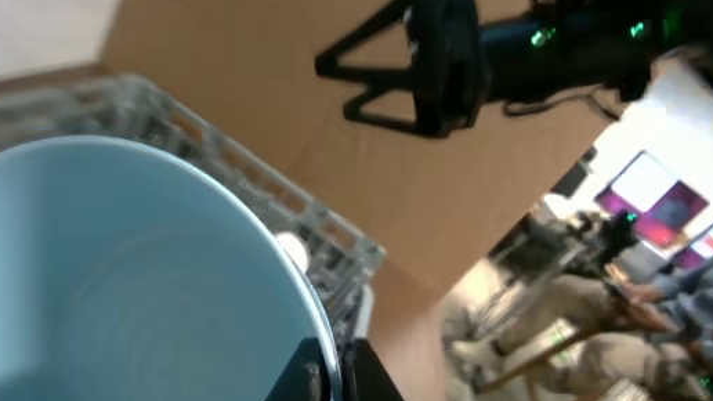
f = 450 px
Pixel 625,162 has a depth from the camera of 270.8 centimeters.
Of pixel 35,40 and pixel 422,273, the more distant from the viewpoint is pixel 422,273.
For pixel 105,322 versus pixel 647,286, closer to the camera is pixel 105,322.
